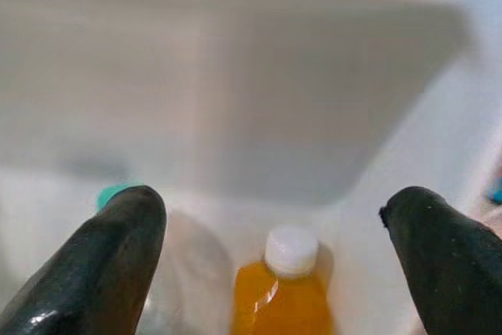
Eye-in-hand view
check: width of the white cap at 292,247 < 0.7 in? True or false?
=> false
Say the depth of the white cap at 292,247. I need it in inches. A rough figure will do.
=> approximately 8 in
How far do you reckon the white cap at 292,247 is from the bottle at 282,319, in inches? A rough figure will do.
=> approximately 2 in
